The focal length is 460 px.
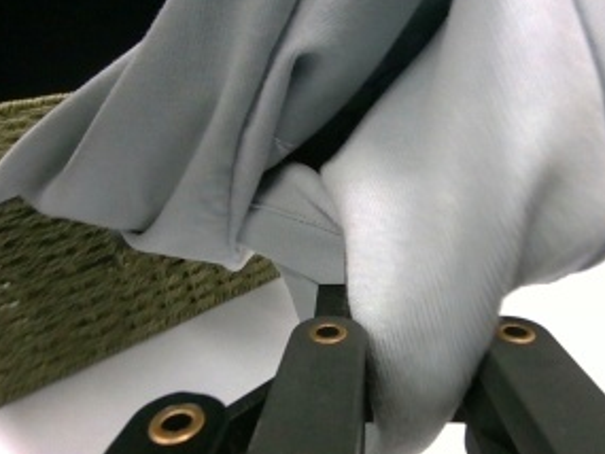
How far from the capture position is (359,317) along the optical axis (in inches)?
3.20

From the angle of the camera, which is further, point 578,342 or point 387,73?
point 578,342

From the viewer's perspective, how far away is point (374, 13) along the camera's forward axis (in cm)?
8.4

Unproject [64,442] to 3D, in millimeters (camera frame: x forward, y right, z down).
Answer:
(263, -127, 116)

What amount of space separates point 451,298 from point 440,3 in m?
0.054

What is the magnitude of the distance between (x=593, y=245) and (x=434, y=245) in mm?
28

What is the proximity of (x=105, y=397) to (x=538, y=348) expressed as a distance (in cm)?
28.0

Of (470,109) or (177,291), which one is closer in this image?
(470,109)

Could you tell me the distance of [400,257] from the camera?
0.080 meters

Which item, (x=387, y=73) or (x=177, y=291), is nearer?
(x=387, y=73)

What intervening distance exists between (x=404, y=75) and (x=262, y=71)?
0.028m

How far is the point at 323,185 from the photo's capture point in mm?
103

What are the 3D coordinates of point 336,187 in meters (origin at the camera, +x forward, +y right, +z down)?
(0.094, 0.007, -0.008)

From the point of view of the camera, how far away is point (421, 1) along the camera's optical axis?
0.084 meters

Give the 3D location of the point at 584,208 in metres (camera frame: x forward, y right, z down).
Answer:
(0.073, 0.048, -0.003)

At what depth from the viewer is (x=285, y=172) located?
114 millimetres

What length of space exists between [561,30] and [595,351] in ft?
0.891

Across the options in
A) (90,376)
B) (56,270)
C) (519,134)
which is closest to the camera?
(519,134)

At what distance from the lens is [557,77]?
70 mm

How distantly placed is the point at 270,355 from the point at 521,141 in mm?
258

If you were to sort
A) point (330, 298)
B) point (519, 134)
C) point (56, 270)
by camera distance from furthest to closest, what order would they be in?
1. point (56, 270)
2. point (330, 298)
3. point (519, 134)

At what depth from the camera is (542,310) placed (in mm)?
310

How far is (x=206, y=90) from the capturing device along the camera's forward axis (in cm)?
11.4
